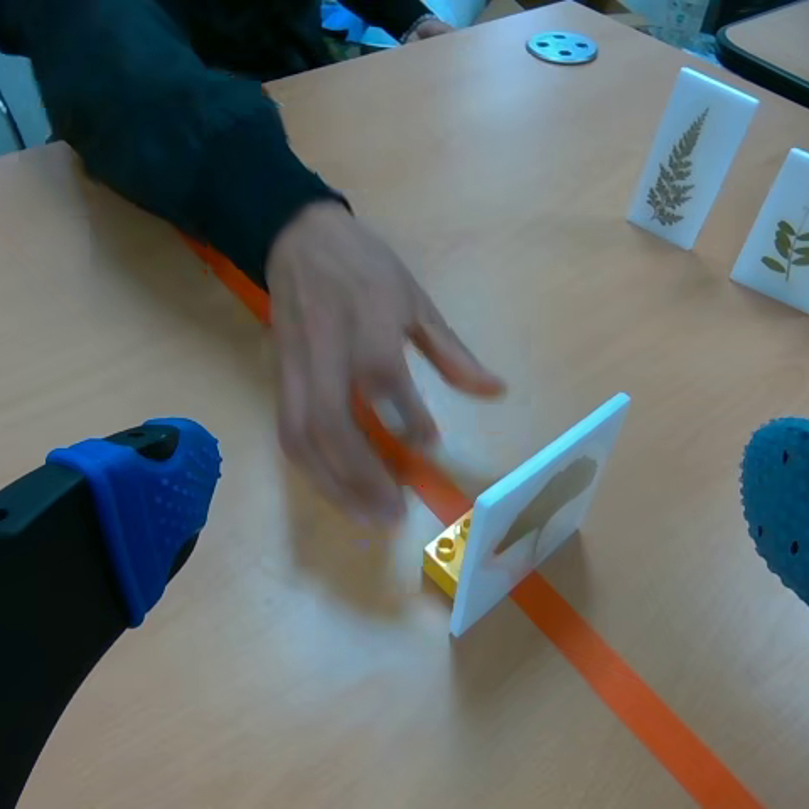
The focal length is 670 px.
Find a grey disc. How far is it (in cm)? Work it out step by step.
Position in the image: (551, 46)
Opposite edges: (528, 48), (597, 48)
Span in pixels = 597 - 528 = 69 px
True span ≈ 7.5 cm
Distance = focal length × true span / span in pixels = 670 × 7.5 / 69 = 72.8 cm
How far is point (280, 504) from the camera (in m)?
0.338
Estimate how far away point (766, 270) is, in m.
0.458
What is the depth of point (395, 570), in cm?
31.9
